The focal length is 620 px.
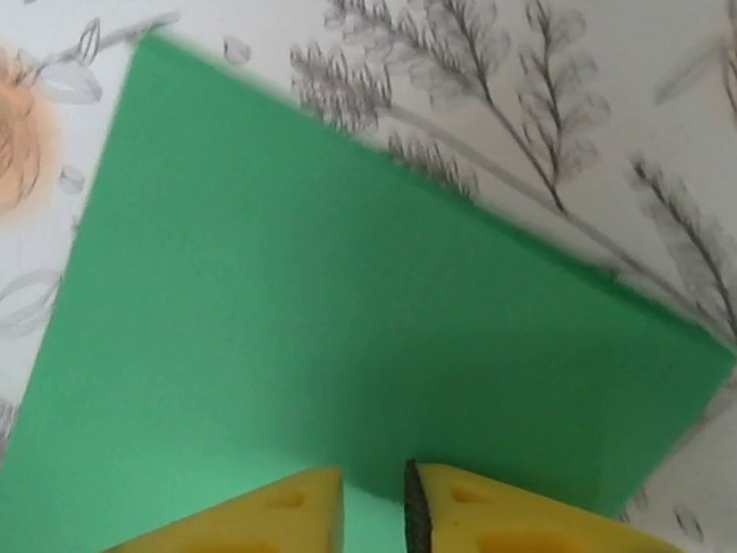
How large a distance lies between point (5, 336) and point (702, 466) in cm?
12.0

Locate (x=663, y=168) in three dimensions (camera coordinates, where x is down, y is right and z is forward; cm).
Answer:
(-1.3, 3.7, 7.6)

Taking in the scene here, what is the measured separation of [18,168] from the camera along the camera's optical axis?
0.346ft

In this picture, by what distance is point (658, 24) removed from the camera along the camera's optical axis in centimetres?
7.2

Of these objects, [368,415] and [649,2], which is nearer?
[649,2]

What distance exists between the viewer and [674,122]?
0.074 m

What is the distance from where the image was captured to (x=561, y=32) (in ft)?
0.247

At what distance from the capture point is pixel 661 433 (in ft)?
0.276

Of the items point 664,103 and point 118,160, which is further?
point 118,160

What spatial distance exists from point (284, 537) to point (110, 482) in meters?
0.061

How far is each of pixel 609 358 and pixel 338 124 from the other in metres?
0.049

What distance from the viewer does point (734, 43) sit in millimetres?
70

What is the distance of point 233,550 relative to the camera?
7.1 cm

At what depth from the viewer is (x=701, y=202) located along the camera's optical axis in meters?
0.076

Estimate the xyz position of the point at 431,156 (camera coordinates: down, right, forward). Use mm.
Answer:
(-16, 9, 84)

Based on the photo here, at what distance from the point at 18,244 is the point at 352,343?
6.5 cm

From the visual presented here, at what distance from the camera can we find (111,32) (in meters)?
0.093

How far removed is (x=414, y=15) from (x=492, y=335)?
4.4 cm

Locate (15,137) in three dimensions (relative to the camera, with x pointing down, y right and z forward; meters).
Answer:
(-0.024, -0.060, 0.104)
